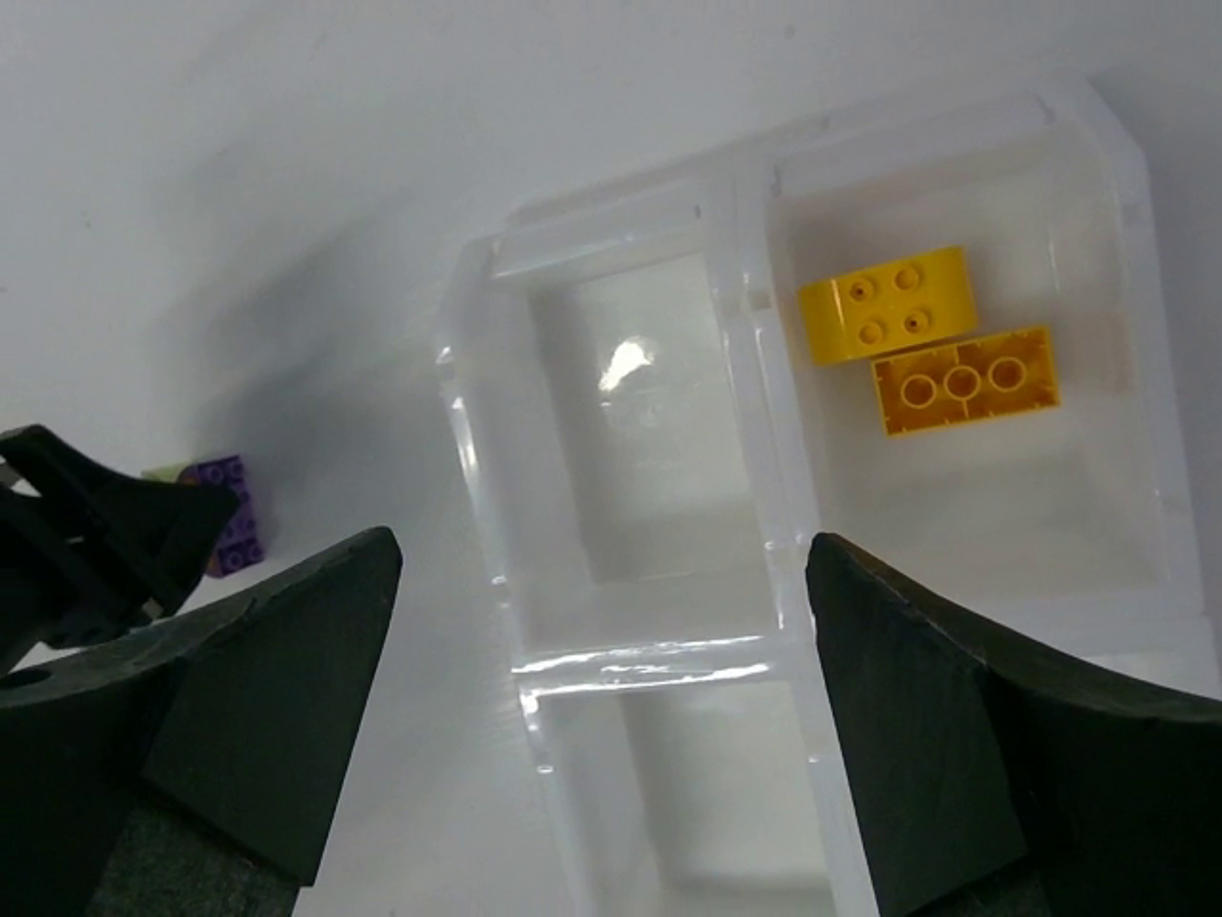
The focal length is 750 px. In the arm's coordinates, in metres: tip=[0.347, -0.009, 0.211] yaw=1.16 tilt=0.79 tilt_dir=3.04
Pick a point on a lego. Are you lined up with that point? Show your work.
Lego: pixel (905, 304)
Going straight down, the gripper lands at: (748, 440)
Gap right in the image ≈ 0.062 m
Gap up in the image ≈ 0.055 m
Image right, in the arm's axes = (cos(yaw), sin(yaw)) = (cos(1.16), sin(1.16)) = (0.399, 0.917)
Image up, in the arm's axes = (-sin(yaw), cos(yaw)) = (-0.917, 0.399)
Move = gap right × image right + gap up × image up = 0.062 × (0.399, 0.917) + 0.055 × (-0.917, 0.399) = (-0.026, 0.079) m
New position = tip + move = (0.347, -0.009) + (-0.026, 0.079) = (0.321, 0.070) m
Distance to move = √((-0.026)² + 0.079²) = 0.083 m
Lined up (within 0.02 m)? 0.083 ≥ 0.02, so no
